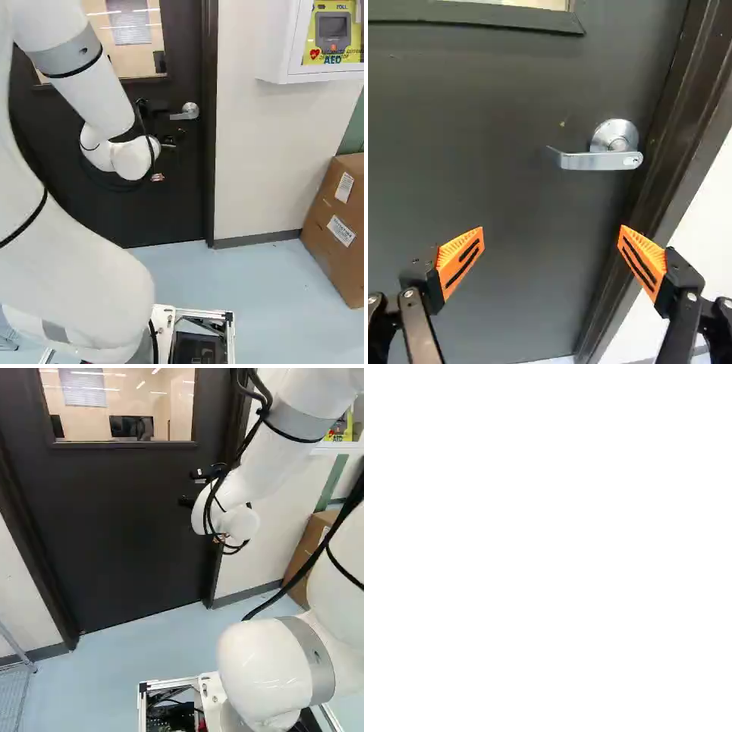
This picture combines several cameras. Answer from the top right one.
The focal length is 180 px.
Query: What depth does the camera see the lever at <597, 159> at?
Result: Close to 25.8 cm.
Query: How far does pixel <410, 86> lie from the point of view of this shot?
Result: 24.9 cm from the camera.
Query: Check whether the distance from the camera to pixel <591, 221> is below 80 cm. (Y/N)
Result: Y.
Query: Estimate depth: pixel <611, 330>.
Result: Close to 51.7 cm.
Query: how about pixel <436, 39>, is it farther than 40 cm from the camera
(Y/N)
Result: N.
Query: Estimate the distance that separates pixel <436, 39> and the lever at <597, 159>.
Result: Around 25.7 cm, point to point.
